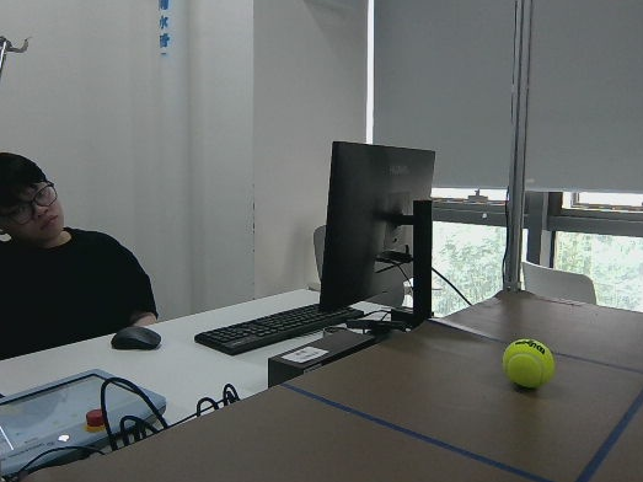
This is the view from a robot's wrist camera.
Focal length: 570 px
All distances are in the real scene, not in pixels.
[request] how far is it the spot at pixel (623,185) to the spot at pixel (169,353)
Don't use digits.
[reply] two hundred one centimetres
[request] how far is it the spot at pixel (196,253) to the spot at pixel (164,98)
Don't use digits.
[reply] seventy-two centimetres
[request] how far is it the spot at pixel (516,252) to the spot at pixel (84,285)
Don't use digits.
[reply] one hundred twelve centimetres
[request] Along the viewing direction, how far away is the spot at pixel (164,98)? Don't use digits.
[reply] two hundred fifty-nine centimetres
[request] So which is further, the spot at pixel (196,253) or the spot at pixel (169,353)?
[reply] the spot at pixel (196,253)
